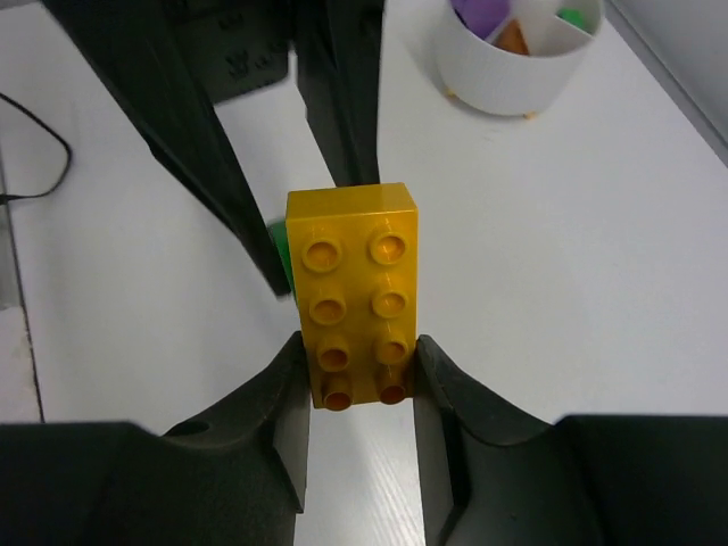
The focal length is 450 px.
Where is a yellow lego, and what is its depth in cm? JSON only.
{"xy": [353, 236], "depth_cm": 10.6}
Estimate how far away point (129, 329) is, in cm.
37.5
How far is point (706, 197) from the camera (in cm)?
45.7
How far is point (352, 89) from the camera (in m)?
0.13
